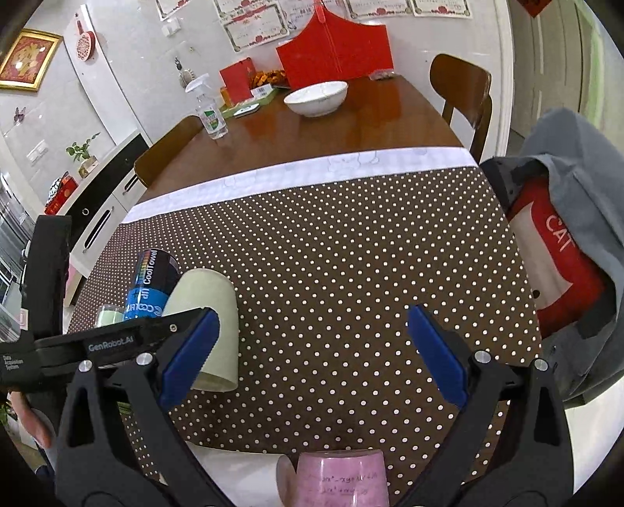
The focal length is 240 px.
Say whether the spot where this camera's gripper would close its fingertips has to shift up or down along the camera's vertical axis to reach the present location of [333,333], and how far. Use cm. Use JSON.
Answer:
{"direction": "down", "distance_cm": 4.5}

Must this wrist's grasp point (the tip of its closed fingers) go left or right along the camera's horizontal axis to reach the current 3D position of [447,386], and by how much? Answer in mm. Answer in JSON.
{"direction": "right", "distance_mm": 48}

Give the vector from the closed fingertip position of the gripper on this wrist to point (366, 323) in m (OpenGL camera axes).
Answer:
(0.045, -0.035, -0.067)

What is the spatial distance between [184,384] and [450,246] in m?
0.243

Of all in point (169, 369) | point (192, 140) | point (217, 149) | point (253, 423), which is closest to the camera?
point (169, 369)

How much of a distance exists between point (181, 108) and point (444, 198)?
4.538 ft

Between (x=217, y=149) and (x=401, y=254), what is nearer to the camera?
(x=401, y=254)

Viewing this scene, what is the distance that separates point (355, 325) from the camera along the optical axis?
19.8 centimetres

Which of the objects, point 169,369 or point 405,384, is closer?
point 169,369

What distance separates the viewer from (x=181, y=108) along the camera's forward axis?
1055mm

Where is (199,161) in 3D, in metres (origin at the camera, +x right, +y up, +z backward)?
(-0.311, 0.214, -0.581)

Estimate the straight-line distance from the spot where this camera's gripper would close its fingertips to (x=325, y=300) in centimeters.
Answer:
9.6

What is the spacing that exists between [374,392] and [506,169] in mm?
431

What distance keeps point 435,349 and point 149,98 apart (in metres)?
1.618

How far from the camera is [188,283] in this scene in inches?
7.78

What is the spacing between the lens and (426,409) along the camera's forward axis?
133mm

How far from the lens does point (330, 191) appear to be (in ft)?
1.067

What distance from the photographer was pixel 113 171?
3.215ft

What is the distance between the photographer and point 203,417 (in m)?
0.169

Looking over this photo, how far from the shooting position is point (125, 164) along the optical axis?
1.060 meters

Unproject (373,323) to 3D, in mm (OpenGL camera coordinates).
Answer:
(52, -71, -194)

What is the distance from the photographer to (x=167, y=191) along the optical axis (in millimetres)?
526

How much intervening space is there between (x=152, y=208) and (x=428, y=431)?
64.5 centimetres

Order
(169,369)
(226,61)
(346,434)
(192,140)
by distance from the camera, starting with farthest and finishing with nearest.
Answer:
(226,61)
(192,140)
(346,434)
(169,369)

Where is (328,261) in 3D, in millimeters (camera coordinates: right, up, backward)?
(16, -22, -252)

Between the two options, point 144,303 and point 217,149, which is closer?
point 144,303

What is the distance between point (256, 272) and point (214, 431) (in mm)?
182
